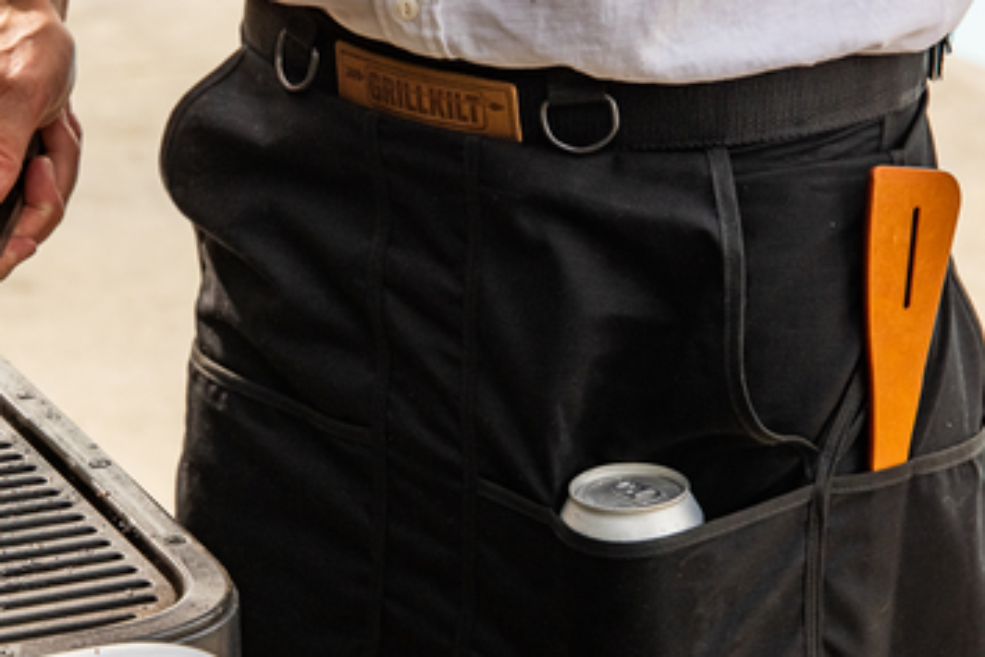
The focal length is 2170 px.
Operator: Compute the depth of the beer can seen at (631, 503) in camera coordinates. Answer in cm. Answer in a sentence.
Robot: It's about 109.8 cm away.
Operator: In this picture, how far from the camera is the spot at pixel (736, 464) in cm? Answer in a sentence.
Robot: It's roughly 111.5 cm from the lens.
Operator: The spot at pixel (342, 422): more than 200 cm from the lens or not?
Robot: No.
Operator: 60 cm — is the spot at pixel (800, 314) closer than that to the camera?
Robot: No.
Operator: Please tell me the depth of the orange spatula seen at (903, 295) as seen from the camera. Answer in cm. Answer in a sentence.
Robot: It's about 109.0 cm away.
Operator: Guess how far the spot at pixel (742, 458) is from the lens. Answer in cm. Answer in a sentence.
Robot: It's roughly 111.4 cm from the lens.
Operator: How far does the beer can seen at (631, 503) sit from the orange spatula seen at (903, 295) in cm? Tell me briefly.
Robot: Close to 17.1 cm.
